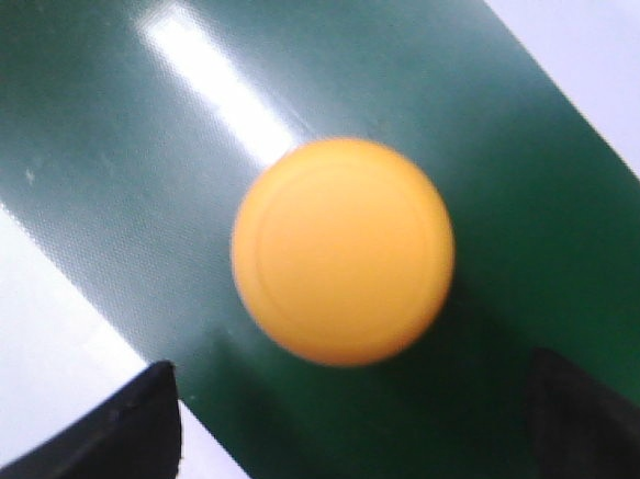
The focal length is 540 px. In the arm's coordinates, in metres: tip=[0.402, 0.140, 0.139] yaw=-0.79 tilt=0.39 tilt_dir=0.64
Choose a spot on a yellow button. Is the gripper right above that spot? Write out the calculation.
Yellow button: pixel (343, 240)
Where the gripper would land: (351, 358)
Error right in the image: about -0.004 m
Error up in the image: about 0.033 m
Image right, in the arm's axes = (cos(yaw), sin(yaw)) = (cos(-0.79), sin(-0.79)) = (0.704, -0.710)
Image up, in the arm's axes = (-sin(yaw), cos(yaw)) = (0.710, 0.704)
Move = error right * image right + error up * image up = -0.004 * (0.704, -0.710) + 0.033 * (0.710, 0.704) = (0.021, 0.026) m
New position = tip + move = (0.402, 0.140) + (0.021, 0.026) = (0.423, 0.166) m
Distance to move = sqrt(0.021^2 + 0.026^2) = 0.033 m
Lined up (within 0.02 m)? 0.033 >= 0.02, so no
